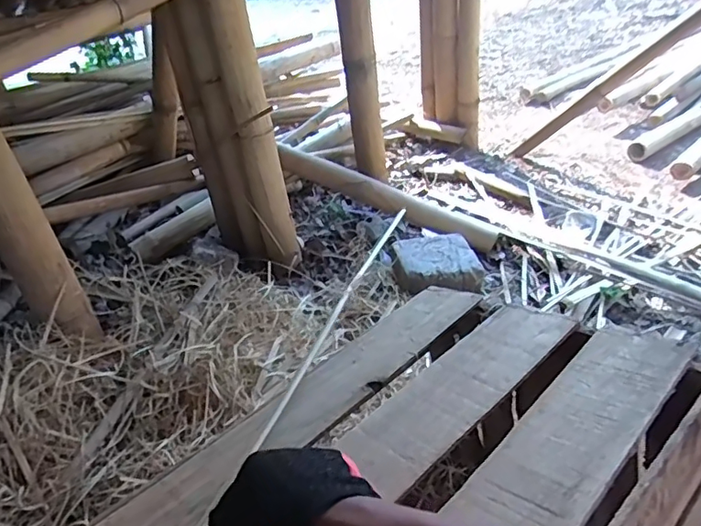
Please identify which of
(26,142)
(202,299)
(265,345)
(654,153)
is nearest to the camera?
(265,345)

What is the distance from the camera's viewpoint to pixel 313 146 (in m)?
1.953

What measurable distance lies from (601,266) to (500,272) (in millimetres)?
237

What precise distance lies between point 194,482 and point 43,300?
68.5cm

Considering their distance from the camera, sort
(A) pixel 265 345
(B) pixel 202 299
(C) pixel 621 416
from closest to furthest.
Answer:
(C) pixel 621 416, (A) pixel 265 345, (B) pixel 202 299

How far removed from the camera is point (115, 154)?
1674 mm

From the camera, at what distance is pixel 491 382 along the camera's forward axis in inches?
21.34

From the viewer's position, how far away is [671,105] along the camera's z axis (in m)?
2.194

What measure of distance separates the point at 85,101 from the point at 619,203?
6.169 feet

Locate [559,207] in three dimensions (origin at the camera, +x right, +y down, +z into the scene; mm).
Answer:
(619, -164, 1608)

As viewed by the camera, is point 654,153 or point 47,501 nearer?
point 47,501

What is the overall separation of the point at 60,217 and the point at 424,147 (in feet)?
4.281

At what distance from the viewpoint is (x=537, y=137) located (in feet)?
6.178

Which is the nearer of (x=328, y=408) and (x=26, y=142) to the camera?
(x=328, y=408)

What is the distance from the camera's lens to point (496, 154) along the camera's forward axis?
6.567 feet

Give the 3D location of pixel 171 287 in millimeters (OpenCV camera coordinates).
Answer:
(-407, 55, 1236)

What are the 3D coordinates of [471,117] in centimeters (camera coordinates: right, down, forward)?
(43.6, -52.3, 195.5)

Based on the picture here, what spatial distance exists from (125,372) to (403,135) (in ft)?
4.624

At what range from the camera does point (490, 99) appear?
8.468 feet

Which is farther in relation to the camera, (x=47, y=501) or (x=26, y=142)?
(x=26, y=142)

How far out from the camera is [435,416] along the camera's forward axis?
52.2 centimetres

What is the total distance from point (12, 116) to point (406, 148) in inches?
55.21

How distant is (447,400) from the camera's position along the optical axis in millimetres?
537
